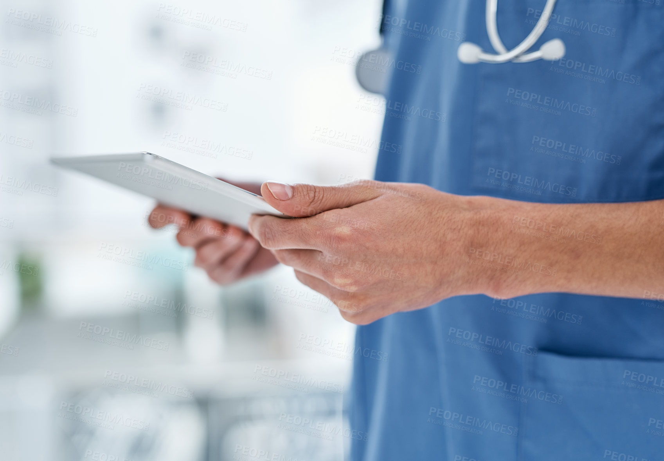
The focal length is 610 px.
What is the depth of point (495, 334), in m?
0.481
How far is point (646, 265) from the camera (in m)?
0.381
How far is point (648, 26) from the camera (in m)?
0.430
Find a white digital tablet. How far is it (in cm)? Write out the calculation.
Position in the image: (174, 186)
Endpoints: (52, 158), (287, 216)
Size in the image = √((287 - 52)² + (216 - 158)²) = 242 px
Physical size ≈ 16.5 cm
Distance = focal length × physical size / size in the image = 610 × 16.5 / 242 = 41.6 cm
